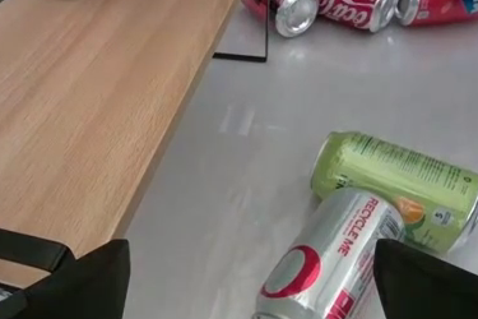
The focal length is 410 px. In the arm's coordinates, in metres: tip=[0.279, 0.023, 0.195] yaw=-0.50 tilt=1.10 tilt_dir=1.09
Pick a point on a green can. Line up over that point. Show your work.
Green can: pixel (404, 183)
Where the gripper would land: below the image
Offset right in the image ≈ 0.127 m
Offset up in the image ≈ 0.145 m
Image right, in the arm's axes = (cos(yaw), sin(yaw)) = (cos(-0.50), sin(-0.50)) = (0.878, -0.479)
Image up, in the arm's axes = (-sin(yaw), cos(yaw)) = (0.479, 0.878)
Move = offset right × image right + offset up × image up = 0.127 × (0.878, -0.479) + 0.145 × (0.479, 0.878) = (0.181, 0.066) m
New position = tip + move = (0.279, 0.023) + (0.181, 0.066) = (0.460, 0.089) m
Distance to move = √(0.181² + 0.066²) = 0.193 m
Lined up before moving (within 0.02 m)? 0.193 ≥ 0.02, so no
